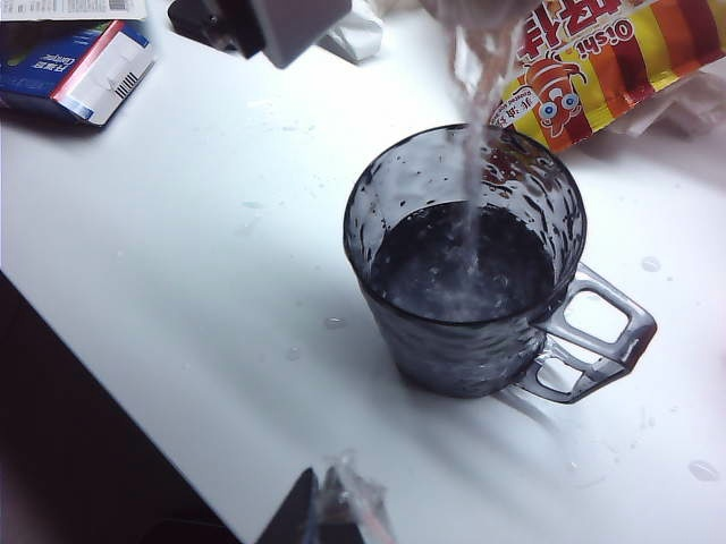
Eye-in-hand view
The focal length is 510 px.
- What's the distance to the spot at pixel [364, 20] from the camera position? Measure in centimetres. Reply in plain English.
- From where the picture was taken, the spot at pixel [364, 20] is about 33.7cm away.
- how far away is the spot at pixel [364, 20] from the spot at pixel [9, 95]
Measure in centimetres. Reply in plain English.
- Straight-line distance, the spot at pixel [9, 95] to the spot at pixel [364, 20]: 24.4cm.
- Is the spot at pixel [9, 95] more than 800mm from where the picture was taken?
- no
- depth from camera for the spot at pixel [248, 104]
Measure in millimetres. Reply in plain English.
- The distance between the lens and the spot at pixel [248, 104] is 342mm.
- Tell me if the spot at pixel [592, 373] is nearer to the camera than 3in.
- no
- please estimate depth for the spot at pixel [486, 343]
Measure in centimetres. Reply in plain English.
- The z-distance from the camera to the spot at pixel [486, 343] is 16.7cm.
